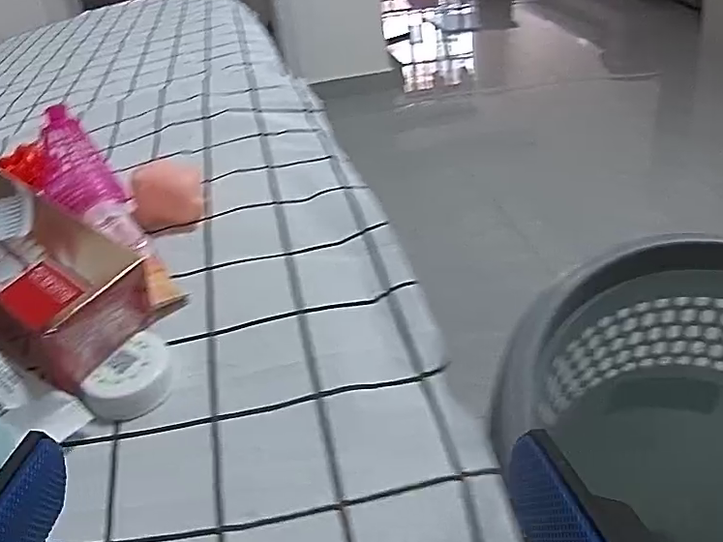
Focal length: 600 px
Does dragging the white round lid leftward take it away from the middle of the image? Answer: Yes.
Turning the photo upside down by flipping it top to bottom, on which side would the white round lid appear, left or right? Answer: Left.
